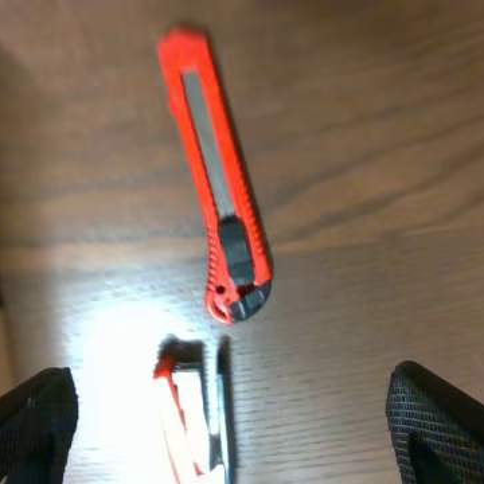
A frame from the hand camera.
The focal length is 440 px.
The red utility knife at (238, 260) lies ahead of the gripper tips, along the gripper axis, by 5.0 inches.
